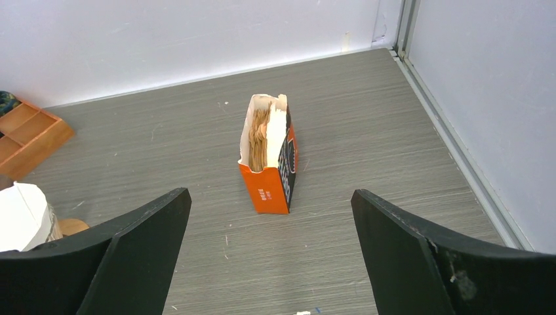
[INFO] the orange coffee-filter box seen at x=269, y=153 distance from fingertips: 22.2cm.
